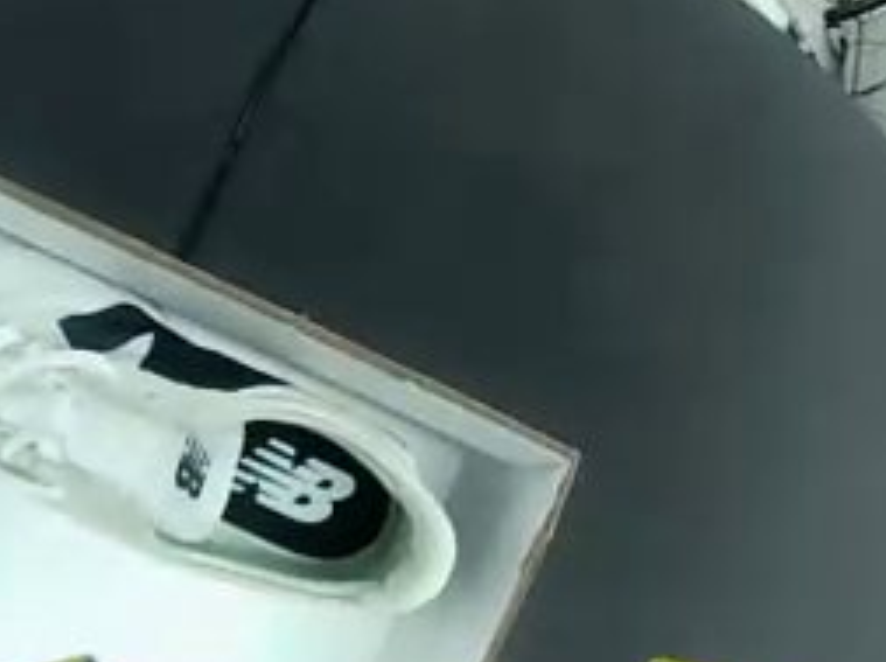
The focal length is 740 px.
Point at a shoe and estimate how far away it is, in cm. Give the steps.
Position in the image: (176, 446)
Edge pixels: (98, 522), (190, 341)
Size in the image = √((190 - 98)² + (522 - 341)²) = 203 px
Actual size ≈ 8.2 cm
Distance = focal length × actual size / size in the image = 740 × 8.2 / 203 = 29.9 cm
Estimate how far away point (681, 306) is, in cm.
43.7
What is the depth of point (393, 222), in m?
0.383
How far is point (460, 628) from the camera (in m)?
0.330
